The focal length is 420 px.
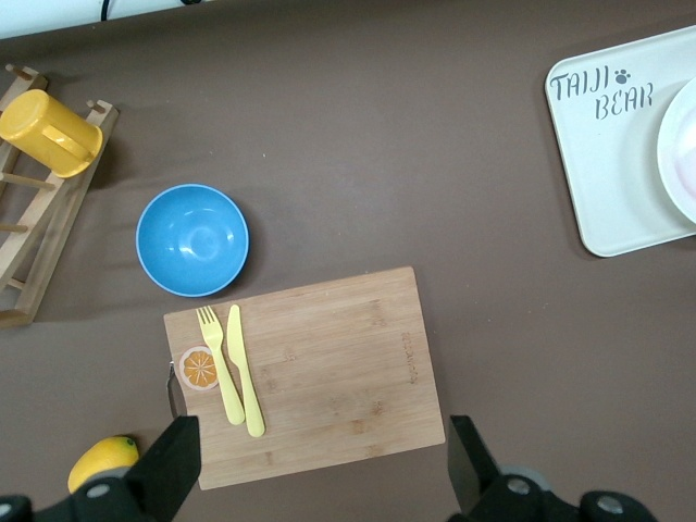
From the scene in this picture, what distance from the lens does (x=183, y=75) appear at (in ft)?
1.802

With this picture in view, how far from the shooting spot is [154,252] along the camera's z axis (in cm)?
51.6

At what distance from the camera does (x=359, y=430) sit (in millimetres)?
549

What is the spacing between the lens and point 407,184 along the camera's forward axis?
0.556 metres

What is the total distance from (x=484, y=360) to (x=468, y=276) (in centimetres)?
11.4

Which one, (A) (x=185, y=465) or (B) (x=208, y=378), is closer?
(A) (x=185, y=465)

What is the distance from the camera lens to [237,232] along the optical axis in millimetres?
531

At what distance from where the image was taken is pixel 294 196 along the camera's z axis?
1.820 feet

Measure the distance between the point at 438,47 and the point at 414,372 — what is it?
42.9 centimetres

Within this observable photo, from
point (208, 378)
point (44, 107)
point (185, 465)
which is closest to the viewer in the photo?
point (185, 465)

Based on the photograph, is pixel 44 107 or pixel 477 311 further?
pixel 477 311

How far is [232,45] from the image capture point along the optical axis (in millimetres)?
549

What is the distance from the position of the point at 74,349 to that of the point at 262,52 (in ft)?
1.526

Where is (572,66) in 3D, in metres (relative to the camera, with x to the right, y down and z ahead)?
(0.294, -0.265, 0.556)

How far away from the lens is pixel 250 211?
1.819ft

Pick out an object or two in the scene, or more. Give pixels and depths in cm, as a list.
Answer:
- yellow knife (246, 368): 54.3 cm

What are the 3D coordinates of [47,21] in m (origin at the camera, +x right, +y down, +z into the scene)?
(-0.393, -0.315, 0.541)

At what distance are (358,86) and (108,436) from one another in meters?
0.572
